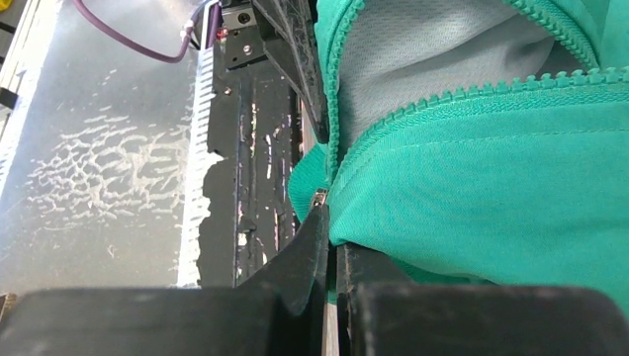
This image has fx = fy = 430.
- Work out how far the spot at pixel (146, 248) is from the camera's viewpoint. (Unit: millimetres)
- About 448 mm from the camera.
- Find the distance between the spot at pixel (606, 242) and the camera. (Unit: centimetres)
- 9.2 cm from the camera.
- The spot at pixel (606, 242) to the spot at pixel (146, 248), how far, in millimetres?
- That's roughly 431 mm.
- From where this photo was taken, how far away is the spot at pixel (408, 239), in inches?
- That's 3.9 in.
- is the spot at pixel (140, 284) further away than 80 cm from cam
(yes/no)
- no
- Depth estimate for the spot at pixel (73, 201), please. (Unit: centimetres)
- 53.7 cm.
